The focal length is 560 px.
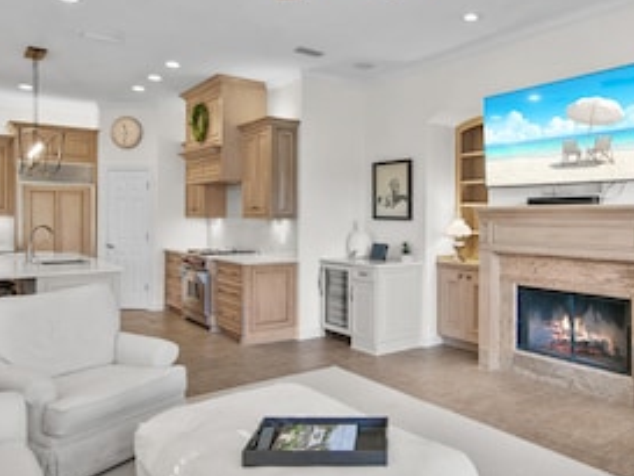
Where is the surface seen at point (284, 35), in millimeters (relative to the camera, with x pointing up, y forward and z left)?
(1703, 4862, 213)

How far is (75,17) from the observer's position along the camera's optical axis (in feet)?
15.5

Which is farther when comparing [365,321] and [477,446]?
[365,321]

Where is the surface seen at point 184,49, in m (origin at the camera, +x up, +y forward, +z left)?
(1.75, 5.51, 1.15)

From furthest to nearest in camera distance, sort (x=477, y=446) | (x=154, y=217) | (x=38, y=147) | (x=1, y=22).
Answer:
(x=154, y=217)
(x=38, y=147)
(x=1, y=22)
(x=477, y=446)

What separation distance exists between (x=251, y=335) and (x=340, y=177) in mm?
1916

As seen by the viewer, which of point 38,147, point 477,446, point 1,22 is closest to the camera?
point 477,446

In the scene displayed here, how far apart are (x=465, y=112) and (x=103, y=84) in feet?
14.4

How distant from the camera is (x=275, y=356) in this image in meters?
5.38

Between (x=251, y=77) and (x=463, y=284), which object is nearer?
(x=463, y=284)

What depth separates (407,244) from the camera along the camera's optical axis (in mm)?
5704

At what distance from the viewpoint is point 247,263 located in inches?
229

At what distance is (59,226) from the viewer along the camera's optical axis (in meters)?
8.48

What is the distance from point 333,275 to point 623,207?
317 centimetres

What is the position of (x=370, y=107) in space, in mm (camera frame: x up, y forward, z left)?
(1451, 6275, -665)

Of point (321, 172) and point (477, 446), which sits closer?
point (477, 446)

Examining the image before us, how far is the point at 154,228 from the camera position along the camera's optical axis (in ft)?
27.2

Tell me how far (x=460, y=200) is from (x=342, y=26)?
7.06ft

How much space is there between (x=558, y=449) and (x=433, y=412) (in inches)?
34.3

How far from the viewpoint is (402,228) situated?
580cm

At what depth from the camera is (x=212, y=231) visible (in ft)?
26.9

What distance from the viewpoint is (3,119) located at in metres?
8.49

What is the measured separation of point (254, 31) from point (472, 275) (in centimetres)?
289
